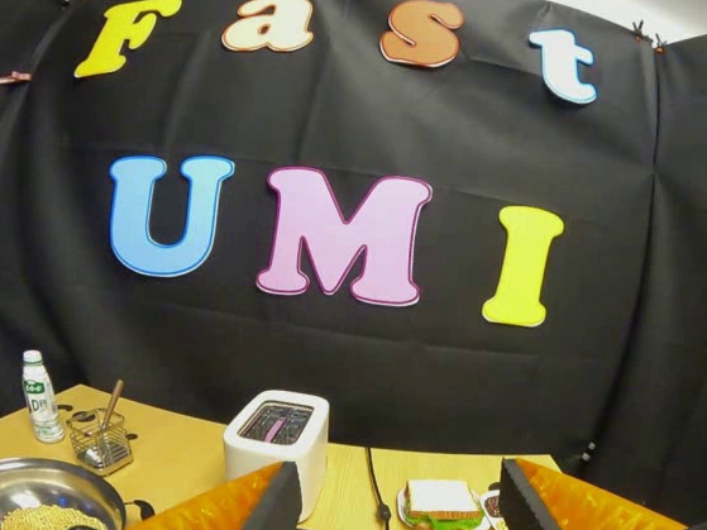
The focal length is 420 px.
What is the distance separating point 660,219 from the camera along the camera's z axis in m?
0.894

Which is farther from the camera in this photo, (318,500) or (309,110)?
(309,110)

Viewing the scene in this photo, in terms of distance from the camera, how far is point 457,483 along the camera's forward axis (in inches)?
22.19

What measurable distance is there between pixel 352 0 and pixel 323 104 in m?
0.458

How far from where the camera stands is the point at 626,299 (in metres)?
0.907

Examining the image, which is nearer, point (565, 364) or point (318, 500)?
point (318, 500)

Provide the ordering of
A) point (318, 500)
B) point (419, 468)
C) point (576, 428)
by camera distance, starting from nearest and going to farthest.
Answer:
point (318, 500)
point (419, 468)
point (576, 428)

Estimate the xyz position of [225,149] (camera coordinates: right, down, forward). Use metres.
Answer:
(-0.326, -0.328, 0.962)

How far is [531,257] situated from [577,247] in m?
0.134

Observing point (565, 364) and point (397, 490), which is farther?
point (565, 364)

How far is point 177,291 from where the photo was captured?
0.943 metres

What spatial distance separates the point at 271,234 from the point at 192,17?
0.822m

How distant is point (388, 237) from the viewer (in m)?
0.942

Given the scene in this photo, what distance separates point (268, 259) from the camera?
0.958 m

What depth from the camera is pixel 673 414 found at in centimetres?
71.0

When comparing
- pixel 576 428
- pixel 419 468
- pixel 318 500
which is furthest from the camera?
pixel 576 428

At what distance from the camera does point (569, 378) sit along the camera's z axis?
0.899 meters

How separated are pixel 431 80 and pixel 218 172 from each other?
2.016ft

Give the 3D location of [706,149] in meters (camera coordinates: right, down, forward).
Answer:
(0.949, -0.384, 0.766)

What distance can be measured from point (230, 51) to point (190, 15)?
248mm

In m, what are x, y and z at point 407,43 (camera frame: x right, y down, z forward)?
(0.134, -0.714, 0.997)

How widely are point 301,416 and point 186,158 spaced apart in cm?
74.9

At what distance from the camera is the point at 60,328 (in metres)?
0.871
